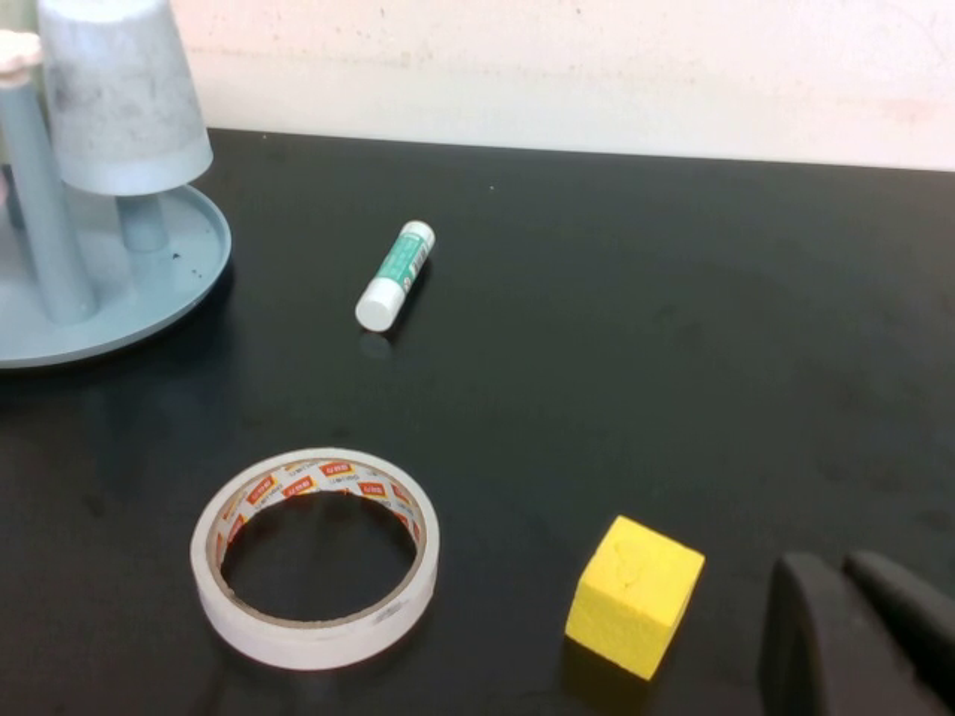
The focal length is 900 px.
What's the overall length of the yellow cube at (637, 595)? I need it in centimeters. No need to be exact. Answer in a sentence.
The maximum extent of the yellow cube at (637, 595) is roughly 5 centimeters.
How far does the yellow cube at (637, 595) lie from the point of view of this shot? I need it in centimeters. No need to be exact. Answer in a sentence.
The camera sees the yellow cube at (637, 595) at a depth of 31 centimeters.
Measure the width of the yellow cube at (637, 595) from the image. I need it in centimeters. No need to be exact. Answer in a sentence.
The real-world width of the yellow cube at (637, 595) is close to 4 centimeters.
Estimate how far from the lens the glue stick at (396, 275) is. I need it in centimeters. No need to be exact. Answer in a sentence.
The estimated depth of the glue stick at (396, 275) from the camera is 48 centimeters.
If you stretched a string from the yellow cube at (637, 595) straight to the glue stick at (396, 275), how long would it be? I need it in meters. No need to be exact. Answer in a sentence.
The vector from the yellow cube at (637, 595) to the glue stick at (396, 275) has a length of 0.23 meters.
